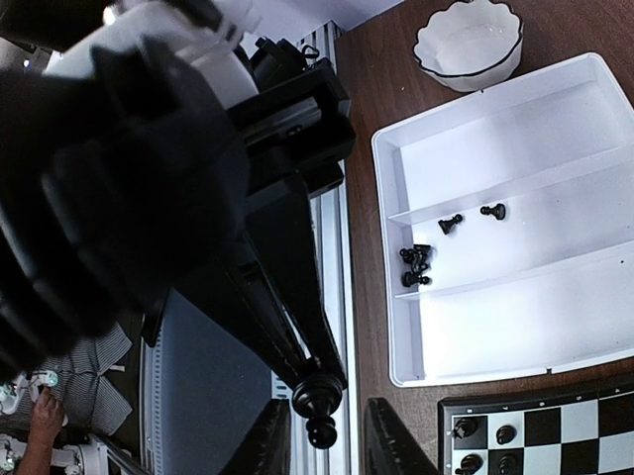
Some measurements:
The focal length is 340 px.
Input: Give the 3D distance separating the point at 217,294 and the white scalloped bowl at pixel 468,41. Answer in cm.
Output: 41.8
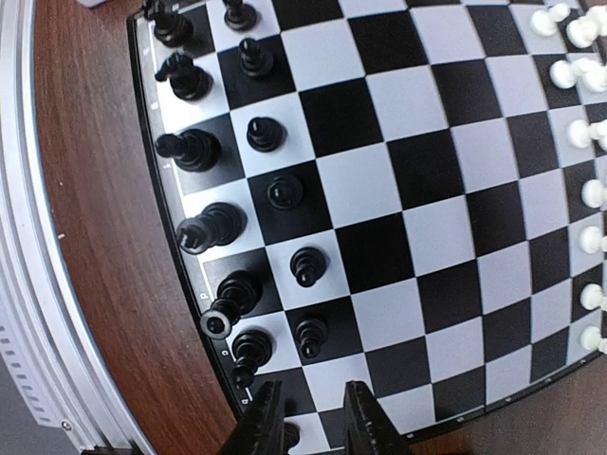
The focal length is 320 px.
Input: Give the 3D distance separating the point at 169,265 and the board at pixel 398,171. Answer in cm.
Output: 12.6
